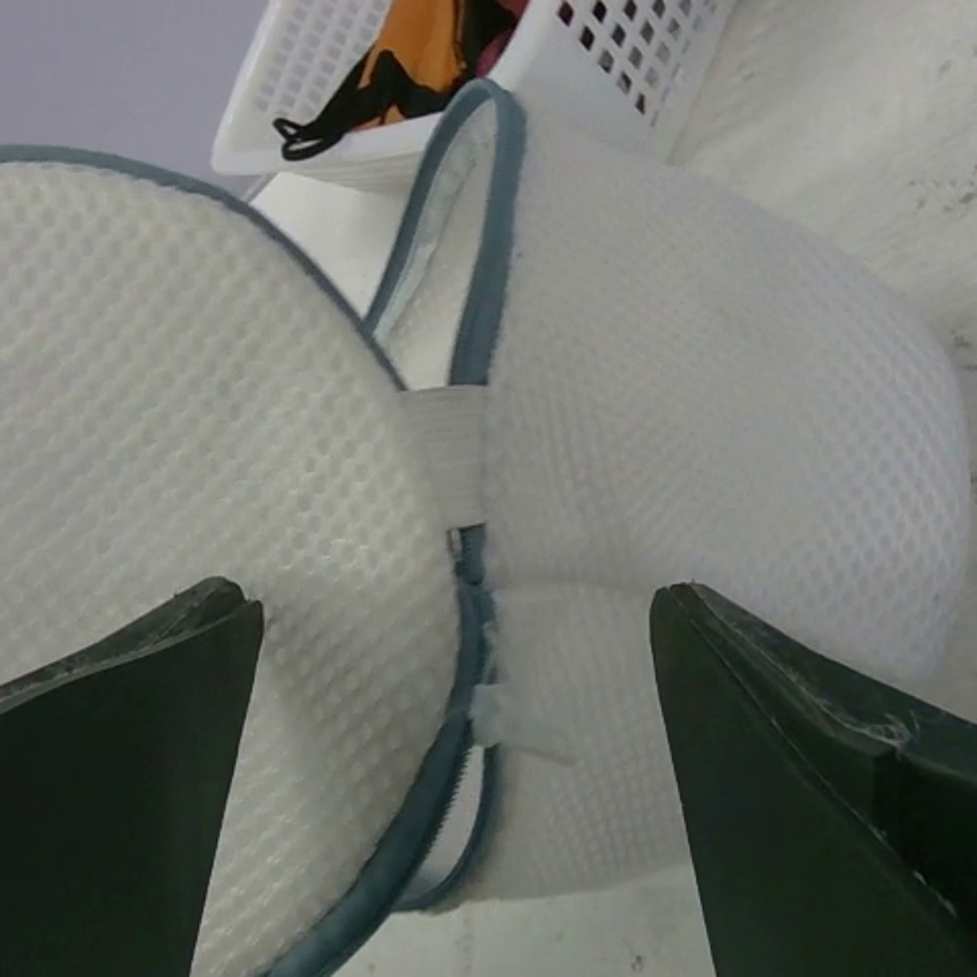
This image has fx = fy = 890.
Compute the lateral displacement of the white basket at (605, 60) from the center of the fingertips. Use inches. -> right 2.1
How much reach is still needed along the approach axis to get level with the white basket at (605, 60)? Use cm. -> 24.7
